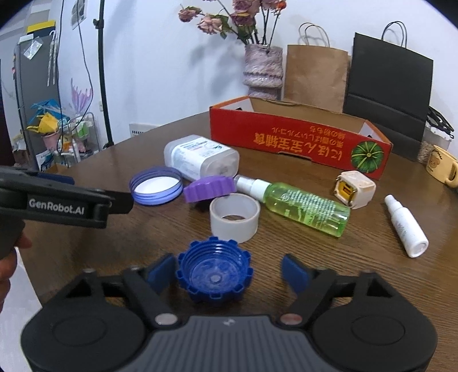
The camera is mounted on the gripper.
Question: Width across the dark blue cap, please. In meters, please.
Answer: 0.051 metres

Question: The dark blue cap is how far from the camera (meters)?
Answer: 0.144 metres

